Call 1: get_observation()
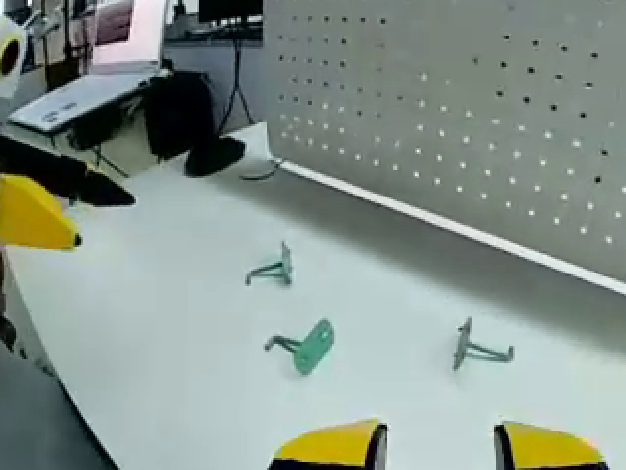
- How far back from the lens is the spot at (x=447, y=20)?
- 32.1 centimeters
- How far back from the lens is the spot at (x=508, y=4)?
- 27.6 centimeters
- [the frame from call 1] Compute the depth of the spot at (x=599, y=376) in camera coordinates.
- 23.7 centimeters
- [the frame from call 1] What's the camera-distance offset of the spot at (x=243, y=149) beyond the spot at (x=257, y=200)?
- 11.7 centimeters
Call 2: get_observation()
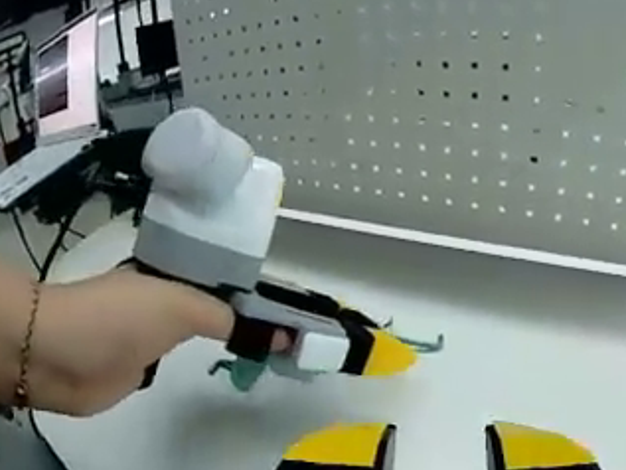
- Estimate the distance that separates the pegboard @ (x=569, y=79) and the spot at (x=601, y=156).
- 6.8 centimeters
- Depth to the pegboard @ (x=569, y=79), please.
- 25.5 centimeters
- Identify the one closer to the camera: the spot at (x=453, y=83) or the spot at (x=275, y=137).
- the spot at (x=453, y=83)
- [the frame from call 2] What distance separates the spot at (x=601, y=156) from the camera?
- 26.6 centimeters
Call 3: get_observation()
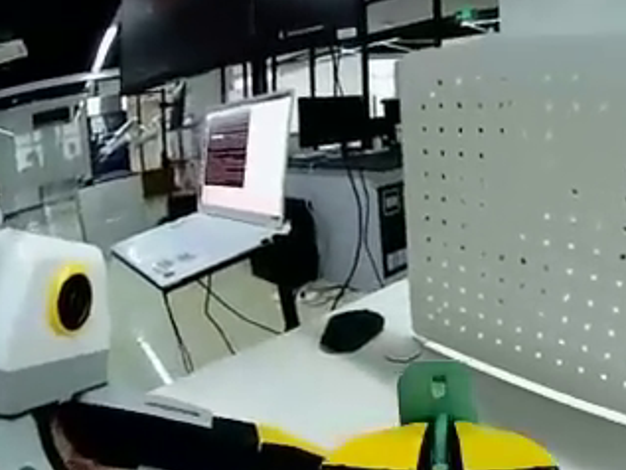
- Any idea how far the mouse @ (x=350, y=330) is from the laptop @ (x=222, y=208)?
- 44.1 centimeters
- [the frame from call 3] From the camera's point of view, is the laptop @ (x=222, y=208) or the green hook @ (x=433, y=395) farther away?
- the laptop
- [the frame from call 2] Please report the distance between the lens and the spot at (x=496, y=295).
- 32.1 centimeters
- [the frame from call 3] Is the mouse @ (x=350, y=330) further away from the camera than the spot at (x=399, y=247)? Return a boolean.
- false
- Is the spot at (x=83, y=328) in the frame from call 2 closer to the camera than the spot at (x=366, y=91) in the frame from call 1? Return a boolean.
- true
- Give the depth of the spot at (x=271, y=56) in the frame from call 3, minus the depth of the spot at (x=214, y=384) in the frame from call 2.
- 34.7 centimeters
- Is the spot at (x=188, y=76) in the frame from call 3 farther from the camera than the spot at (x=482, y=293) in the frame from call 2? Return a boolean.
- true
